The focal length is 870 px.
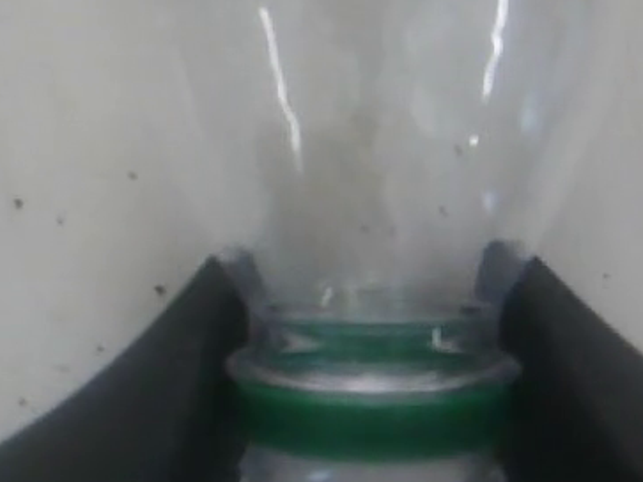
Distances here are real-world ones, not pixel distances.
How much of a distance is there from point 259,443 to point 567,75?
72mm

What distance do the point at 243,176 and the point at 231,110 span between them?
0.033ft

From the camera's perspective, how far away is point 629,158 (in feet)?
0.427

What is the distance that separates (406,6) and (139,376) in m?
0.070

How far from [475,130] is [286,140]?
2.9 cm

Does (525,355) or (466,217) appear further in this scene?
(466,217)

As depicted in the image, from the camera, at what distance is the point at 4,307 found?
132 millimetres

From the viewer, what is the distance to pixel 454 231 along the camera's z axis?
132mm

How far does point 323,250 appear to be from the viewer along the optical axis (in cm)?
13.2

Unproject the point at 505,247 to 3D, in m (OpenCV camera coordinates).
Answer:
(0.028, 0.001, 0.131)

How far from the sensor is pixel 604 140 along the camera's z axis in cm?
13.0

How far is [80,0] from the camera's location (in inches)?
5.19

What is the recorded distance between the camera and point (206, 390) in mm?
95

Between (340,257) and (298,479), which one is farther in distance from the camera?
(340,257)

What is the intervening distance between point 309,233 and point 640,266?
0.164 ft

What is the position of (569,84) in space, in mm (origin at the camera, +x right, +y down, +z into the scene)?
(38, -24, 131)

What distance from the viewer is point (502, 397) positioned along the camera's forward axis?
3.99 inches

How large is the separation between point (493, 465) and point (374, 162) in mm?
47

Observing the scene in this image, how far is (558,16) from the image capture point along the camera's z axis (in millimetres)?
131

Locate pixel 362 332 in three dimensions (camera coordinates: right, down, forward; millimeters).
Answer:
(5, 11, 106)

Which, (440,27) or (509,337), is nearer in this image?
(509,337)
